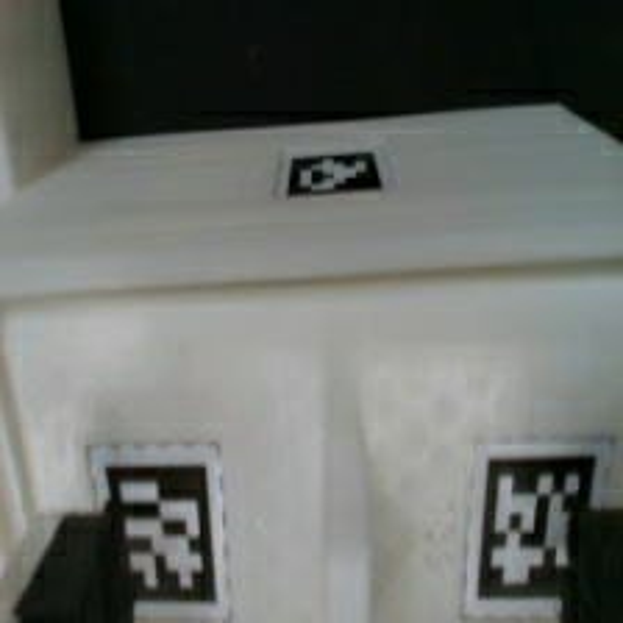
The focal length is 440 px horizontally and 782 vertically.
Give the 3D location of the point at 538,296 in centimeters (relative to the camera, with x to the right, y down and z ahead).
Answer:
(3.7, -0.1, 7.4)

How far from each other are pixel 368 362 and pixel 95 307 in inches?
1.89

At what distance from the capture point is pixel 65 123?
11.9cm

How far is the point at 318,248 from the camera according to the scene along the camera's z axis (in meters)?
0.072

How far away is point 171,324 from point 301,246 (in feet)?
0.081

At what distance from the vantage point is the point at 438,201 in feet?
0.264

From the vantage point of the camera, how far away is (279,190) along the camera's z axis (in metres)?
0.080

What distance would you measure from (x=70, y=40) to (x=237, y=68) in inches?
1.78

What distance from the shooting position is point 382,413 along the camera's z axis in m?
0.080

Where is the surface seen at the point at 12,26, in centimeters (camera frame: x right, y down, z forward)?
(-6.9, -3.6, 10.0)

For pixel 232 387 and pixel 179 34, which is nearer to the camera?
pixel 232 387

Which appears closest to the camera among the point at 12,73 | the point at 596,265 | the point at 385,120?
the point at 596,265

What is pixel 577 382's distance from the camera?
0.253 feet

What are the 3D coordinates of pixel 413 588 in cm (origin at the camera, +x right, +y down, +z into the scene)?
(2.0, 3.2, 8.9)

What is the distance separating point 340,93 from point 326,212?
49 mm

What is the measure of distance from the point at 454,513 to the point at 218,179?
58 mm

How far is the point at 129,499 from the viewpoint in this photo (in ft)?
0.240

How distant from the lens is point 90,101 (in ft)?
0.404

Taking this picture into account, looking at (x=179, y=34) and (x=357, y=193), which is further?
(x=179, y=34)

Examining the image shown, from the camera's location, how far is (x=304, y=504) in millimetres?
84

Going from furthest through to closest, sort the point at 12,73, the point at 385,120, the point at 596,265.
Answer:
the point at 385,120, the point at 12,73, the point at 596,265

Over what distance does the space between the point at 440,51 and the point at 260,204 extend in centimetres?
6.4
